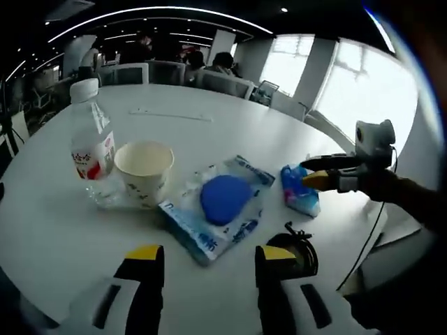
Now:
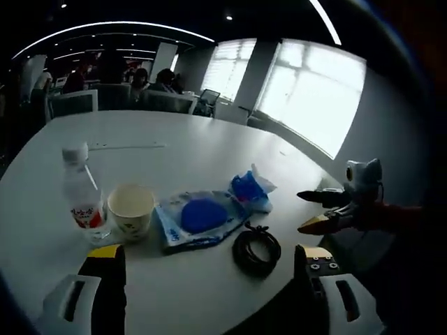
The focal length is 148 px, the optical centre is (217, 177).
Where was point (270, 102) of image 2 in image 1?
[328, 103]
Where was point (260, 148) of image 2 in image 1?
[312, 145]
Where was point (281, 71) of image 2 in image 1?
[340, 72]
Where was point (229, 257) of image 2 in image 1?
[251, 260]
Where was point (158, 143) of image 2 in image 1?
[205, 117]
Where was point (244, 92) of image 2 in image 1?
[303, 89]
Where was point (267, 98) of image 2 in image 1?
[325, 98]
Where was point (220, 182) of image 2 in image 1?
[265, 168]
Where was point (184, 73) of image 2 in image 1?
[242, 63]
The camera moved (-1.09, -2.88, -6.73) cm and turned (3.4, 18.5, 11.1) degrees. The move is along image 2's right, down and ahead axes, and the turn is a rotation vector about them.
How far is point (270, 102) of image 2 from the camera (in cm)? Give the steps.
Same point in image 1: (328, 103)
Lens distortion: too large to triangulate
Depth by eye ≈ 246.7 cm
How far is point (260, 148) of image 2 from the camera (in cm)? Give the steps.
Same point in image 1: (312, 145)
Lens distortion: too large to triangulate
Depth by eye ≈ 85.4 cm
